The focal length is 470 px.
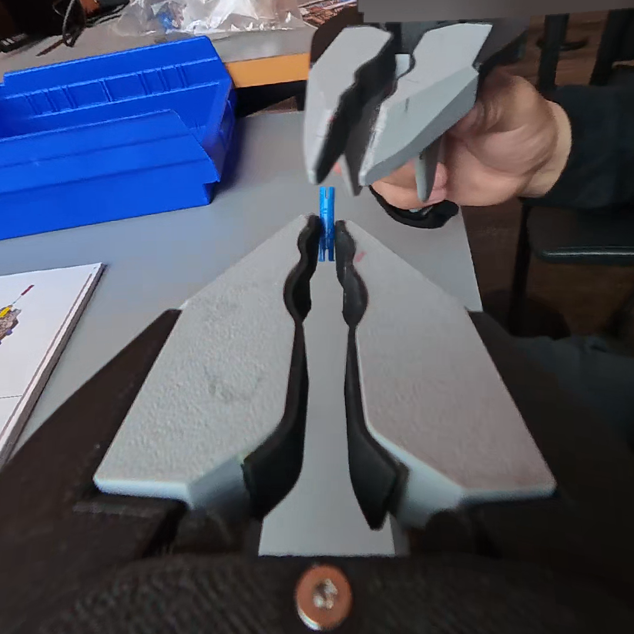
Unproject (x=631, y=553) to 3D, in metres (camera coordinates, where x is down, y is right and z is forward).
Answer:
(0.028, 0.038, 0.060)

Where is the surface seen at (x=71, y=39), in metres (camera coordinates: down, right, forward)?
(-0.462, -0.401, 0.731)

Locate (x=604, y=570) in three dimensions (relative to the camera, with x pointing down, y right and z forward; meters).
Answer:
(0.029, 0.034, 0.059)

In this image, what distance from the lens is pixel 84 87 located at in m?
0.54

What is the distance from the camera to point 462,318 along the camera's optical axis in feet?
0.31

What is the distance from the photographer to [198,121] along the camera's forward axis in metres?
0.57

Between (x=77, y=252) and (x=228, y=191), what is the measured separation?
0.15 meters

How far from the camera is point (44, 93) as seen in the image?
1.782 feet

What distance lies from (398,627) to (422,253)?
321 mm

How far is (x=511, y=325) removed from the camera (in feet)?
3.56

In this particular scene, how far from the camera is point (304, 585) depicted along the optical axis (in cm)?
5.5

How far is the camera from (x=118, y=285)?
388 mm

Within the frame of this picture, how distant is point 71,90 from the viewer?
0.54 meters

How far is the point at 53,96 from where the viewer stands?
54.6 cm
